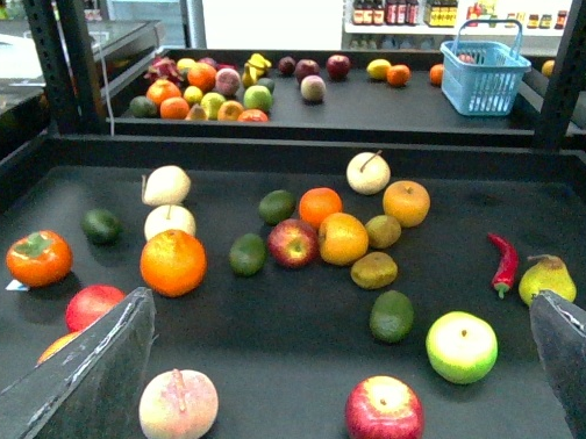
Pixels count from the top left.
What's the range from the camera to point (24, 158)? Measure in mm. The camera is 968 mm from point (24, 158).
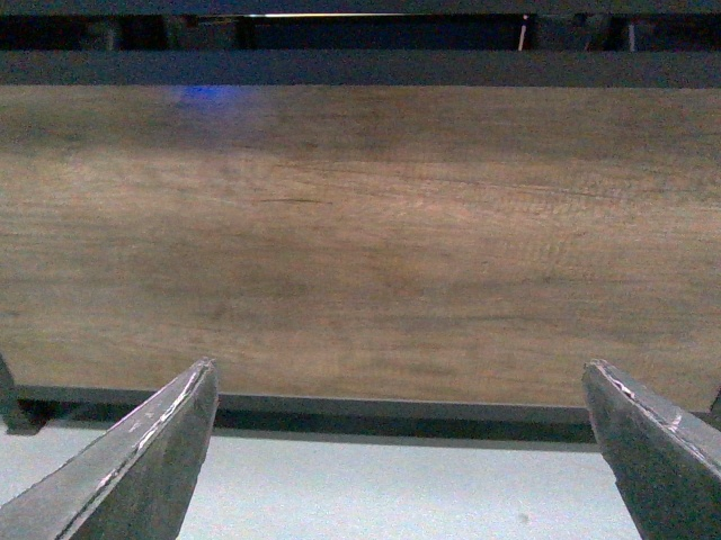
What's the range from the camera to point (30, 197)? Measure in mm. The camera is 477 mm from point (30, 197).
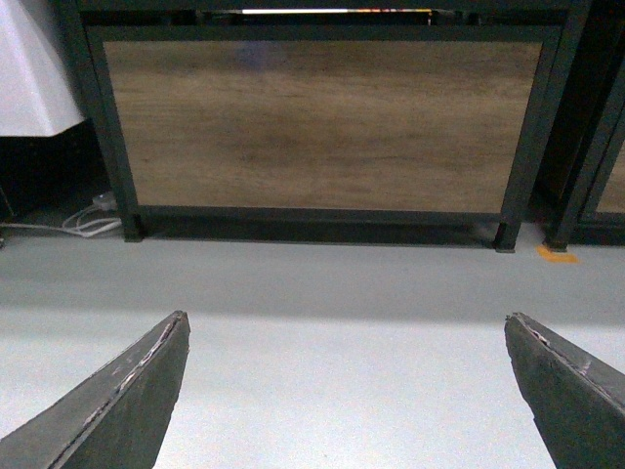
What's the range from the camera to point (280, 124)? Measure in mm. The camera is 885 mm from point (280, 124).
